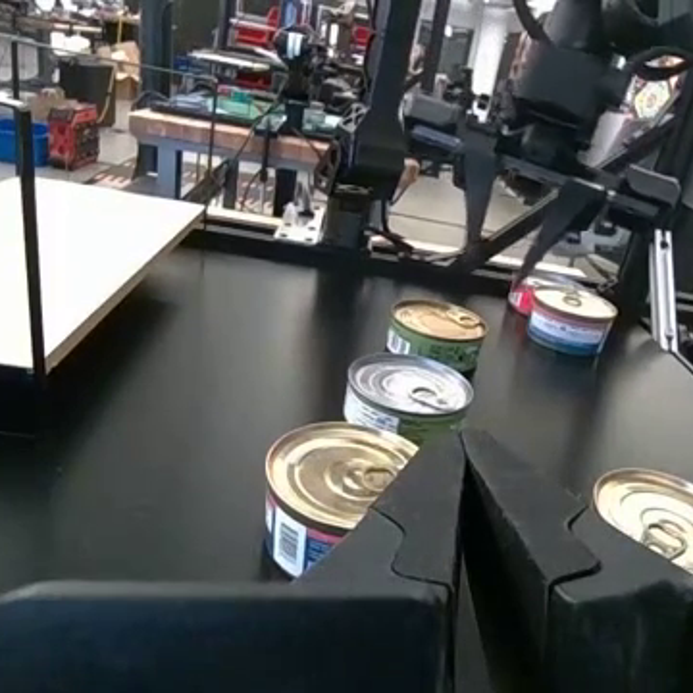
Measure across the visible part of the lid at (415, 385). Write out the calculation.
True size: about 8.3 cm
Endpoints: (348, 377), (472, 392)
Size in the image = sqrt((472 - 348)^2 + (392 - 377)^2) = 125 px
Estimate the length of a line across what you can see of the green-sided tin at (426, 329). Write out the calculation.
True size: about 7.8 cm
Endpoints: (392, 320), (479, 345)
Size in the image = sqrt((479 - 392)^2 + (345 - 320)^2) = 91 px
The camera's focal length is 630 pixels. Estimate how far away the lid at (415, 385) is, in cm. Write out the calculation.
Distance = focal length * true size / size in the image = 630 * 8.3 / 125 = 41.8 cm
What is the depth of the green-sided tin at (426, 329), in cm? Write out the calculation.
Distance = focal length * true size / size in the image = 630 * 7.8 / 91 = 54.0 cm
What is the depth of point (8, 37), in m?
3.795
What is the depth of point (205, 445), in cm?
37.3
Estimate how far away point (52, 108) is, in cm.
370.7
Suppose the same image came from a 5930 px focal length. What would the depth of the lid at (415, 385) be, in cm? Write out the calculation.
Distance = focal length * true size / size in the image = 5930 * 8.3 / 125 = 393.8 cm
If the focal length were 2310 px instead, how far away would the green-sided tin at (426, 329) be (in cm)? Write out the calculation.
Distance = focal length * true size / size in the image = 2310 * 7.8 / 91 = 198.0 cm
